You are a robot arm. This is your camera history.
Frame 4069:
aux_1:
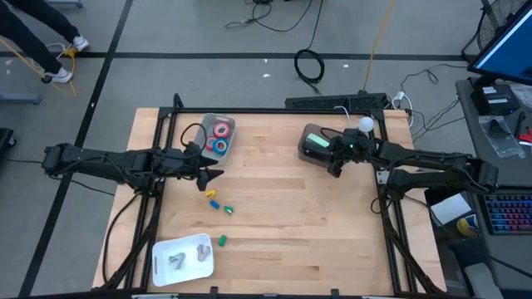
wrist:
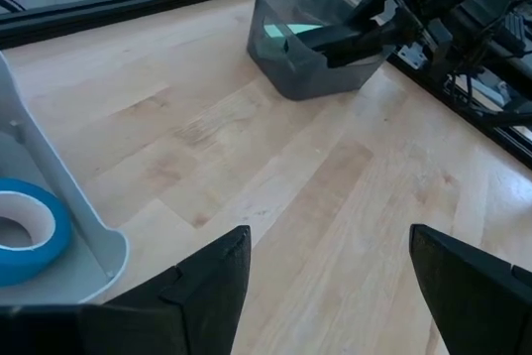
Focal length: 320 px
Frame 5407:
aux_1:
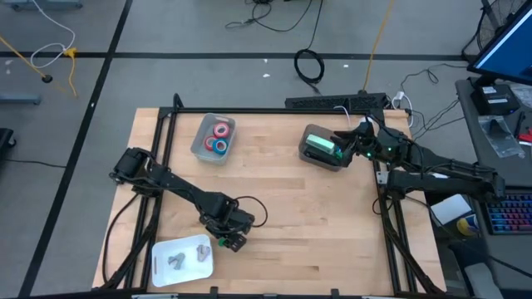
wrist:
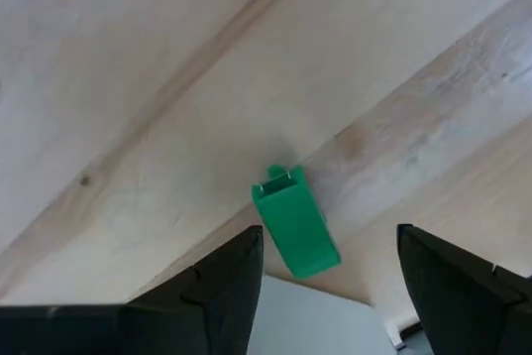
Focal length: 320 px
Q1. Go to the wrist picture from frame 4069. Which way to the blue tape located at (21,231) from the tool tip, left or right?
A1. left

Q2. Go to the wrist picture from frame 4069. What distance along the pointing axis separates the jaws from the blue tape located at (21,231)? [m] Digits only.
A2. 0.094

